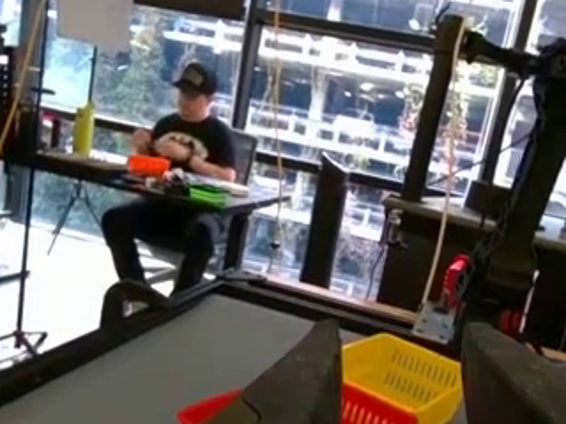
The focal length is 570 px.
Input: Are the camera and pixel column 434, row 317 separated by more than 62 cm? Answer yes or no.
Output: yes
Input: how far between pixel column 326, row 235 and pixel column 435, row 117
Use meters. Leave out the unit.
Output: 1.263
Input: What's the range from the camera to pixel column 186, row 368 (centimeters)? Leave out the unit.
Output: 57.6
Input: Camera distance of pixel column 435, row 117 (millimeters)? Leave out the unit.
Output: 1124
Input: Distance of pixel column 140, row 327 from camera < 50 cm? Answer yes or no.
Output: no
